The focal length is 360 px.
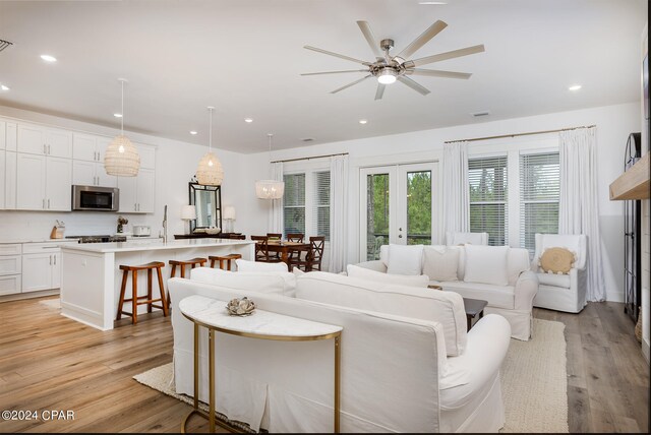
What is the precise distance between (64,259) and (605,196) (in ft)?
23.9

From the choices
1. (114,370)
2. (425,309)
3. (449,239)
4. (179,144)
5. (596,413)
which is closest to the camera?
(425,309)

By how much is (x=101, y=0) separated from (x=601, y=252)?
650 cm

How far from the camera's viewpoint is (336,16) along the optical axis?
2879 mm

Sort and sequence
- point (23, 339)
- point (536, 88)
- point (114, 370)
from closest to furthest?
point (114, 370)
point (23, 339)
point (536, 88)

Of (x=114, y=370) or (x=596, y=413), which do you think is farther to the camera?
(x=114, y=370)

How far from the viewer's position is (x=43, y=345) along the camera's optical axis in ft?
10.9

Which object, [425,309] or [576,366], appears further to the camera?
[576,366]

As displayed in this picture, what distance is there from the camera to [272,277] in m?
2.19

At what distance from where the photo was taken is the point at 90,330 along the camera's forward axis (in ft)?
12.3

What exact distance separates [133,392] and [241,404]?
874 millimetres

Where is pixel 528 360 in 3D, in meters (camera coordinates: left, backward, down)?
(-1.70, -3.02, 1.20)

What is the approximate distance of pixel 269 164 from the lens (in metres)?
8.64

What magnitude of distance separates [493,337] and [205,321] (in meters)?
1.49

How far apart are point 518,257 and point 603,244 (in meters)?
1.95

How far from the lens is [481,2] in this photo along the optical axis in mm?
2699

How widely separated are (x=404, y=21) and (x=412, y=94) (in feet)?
5.72

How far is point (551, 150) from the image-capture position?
5.49 meters

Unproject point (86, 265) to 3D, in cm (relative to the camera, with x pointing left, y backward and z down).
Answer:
(270, -408, 55)

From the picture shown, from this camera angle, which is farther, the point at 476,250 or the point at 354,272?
the point at 476,250

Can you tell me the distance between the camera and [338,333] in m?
1.63

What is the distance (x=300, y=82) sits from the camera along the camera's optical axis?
4.25 meters

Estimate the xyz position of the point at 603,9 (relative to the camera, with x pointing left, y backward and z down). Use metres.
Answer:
(-2.14, -2.77, -1.60)
